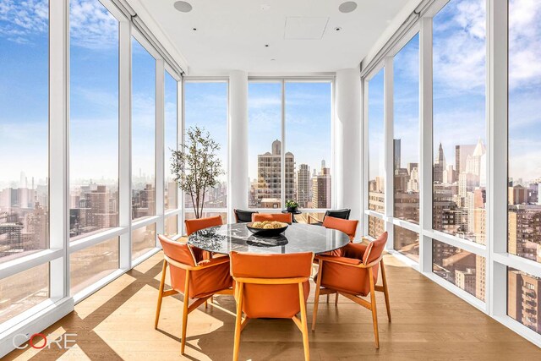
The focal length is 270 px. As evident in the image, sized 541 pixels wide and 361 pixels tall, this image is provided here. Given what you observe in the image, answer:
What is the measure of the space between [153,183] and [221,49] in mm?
2901

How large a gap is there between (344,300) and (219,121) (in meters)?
4.85

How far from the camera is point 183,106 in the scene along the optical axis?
6.50 metres

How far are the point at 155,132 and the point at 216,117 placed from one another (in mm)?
1613

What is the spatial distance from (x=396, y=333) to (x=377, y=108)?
450 cm

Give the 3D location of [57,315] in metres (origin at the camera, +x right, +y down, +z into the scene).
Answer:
(-2.07, 1.31, 2.65)

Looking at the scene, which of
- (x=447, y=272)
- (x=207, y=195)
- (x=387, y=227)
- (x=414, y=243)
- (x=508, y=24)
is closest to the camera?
(x=508, y=24)

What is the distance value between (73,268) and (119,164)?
159 cm

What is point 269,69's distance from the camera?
6289mm

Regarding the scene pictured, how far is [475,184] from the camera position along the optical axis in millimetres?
3090

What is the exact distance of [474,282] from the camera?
122 inches

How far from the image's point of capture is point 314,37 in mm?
4820

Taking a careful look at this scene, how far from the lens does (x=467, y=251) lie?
3166 mm

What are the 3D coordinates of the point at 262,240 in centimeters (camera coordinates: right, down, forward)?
(-8, 59, 270)

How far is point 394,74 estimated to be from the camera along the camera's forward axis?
16.7 ft

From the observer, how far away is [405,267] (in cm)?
429

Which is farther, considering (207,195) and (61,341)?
(207,195)

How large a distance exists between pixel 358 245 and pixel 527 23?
2572 mm

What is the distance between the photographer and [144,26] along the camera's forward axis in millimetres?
4484

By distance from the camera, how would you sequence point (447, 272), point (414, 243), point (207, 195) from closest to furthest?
point (447, 272) → point (414, 243) → point (207, 195)

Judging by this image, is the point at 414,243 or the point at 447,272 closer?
the point at 447,272

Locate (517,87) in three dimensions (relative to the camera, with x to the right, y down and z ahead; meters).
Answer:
(2.35, -0.89, 2.61)

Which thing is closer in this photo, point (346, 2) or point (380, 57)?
point (346, 2)
